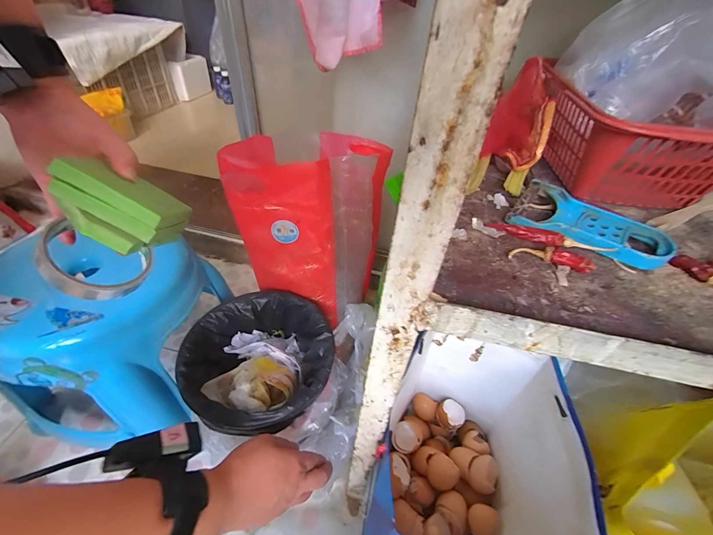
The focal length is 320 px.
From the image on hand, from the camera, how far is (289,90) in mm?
568

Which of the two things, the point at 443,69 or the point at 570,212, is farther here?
the point at 570,212

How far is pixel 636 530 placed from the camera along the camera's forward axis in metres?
0.275

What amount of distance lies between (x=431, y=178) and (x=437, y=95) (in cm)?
3.0

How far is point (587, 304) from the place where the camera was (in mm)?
191

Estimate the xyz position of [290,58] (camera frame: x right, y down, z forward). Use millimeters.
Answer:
(-113, -356, 538)

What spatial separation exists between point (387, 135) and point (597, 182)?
0.376 meters

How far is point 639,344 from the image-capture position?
0.532ft

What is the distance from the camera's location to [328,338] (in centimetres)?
46.5

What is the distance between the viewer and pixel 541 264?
0.703 feet

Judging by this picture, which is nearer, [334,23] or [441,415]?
[334,23]

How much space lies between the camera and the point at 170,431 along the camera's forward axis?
286mm

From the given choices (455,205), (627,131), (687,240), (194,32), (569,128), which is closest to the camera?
(455,205)

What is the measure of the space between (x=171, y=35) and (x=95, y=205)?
168.9 centimetres

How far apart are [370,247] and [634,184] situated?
351mm

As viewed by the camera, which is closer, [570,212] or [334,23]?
[570,212]

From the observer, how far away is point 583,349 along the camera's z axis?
17.3 centimetres

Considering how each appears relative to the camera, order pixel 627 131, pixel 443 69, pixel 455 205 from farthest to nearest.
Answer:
pixel 627 131 → pixel 455 205 → pixel 443 69

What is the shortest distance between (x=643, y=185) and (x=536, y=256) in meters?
0.128

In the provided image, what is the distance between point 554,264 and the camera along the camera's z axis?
8.36 inches

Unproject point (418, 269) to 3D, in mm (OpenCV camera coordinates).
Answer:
(31, 1, 158)

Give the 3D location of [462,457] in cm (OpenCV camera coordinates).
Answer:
(16.2, 29.0, 48.4)

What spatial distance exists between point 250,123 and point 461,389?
2.014 ft
